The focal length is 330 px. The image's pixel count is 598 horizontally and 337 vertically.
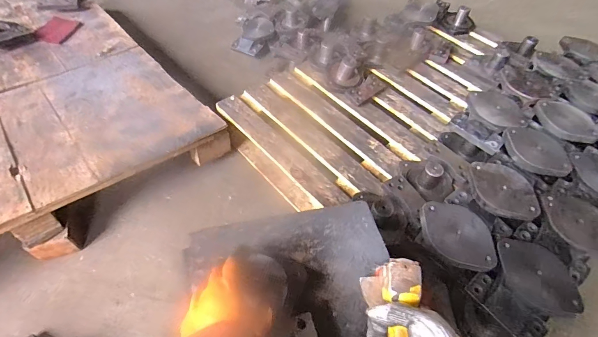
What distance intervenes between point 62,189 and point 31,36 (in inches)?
32.93

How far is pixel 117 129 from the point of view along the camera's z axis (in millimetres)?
961

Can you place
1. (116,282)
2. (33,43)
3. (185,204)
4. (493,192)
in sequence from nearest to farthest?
(493,192)
(116,282)
(185,204)
(33,43)

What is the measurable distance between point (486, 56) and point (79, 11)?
1.66 m

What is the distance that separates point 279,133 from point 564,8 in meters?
1.95

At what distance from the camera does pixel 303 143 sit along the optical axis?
39.07 inches

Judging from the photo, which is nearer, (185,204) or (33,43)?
(185,204)

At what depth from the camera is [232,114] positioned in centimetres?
103.3

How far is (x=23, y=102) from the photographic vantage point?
1.04m

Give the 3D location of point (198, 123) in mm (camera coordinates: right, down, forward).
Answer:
(-302, -134, 986)

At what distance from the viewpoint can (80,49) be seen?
1.25 metres

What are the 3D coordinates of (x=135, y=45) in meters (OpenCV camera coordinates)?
(-0.645, -0.485, 1.293)

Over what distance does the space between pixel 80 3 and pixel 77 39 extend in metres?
0.23

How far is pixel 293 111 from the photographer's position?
1.06 metres

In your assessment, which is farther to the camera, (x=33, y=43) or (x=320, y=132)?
(x=33, y=43)

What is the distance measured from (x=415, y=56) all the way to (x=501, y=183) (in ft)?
2.12

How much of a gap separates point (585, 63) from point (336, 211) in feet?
3.72

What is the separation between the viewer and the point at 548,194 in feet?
2.57

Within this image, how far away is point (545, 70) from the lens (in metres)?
1.11

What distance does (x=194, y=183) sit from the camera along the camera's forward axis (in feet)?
3.31

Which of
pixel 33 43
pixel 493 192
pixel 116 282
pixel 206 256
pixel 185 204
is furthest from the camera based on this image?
pixel 33 43

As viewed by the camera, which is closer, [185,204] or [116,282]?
[116,282]

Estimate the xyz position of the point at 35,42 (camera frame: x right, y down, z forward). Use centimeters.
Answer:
(-99.7, -47.7, 124.0)
